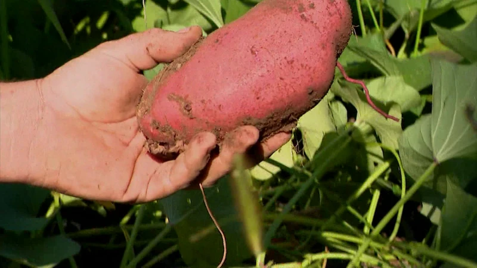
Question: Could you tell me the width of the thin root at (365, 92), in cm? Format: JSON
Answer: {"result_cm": 0.3}

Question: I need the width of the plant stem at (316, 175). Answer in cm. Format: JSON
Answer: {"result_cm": 0.4}

